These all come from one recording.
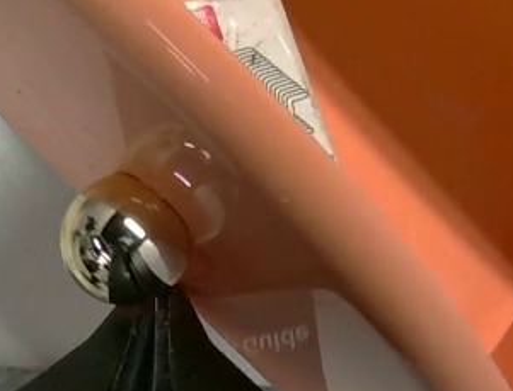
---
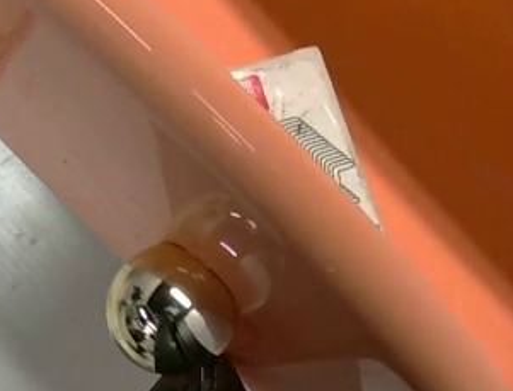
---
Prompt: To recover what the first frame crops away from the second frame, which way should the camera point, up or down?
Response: Up.

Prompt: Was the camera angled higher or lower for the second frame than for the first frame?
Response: Higher.

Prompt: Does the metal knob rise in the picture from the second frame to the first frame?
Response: Yes.

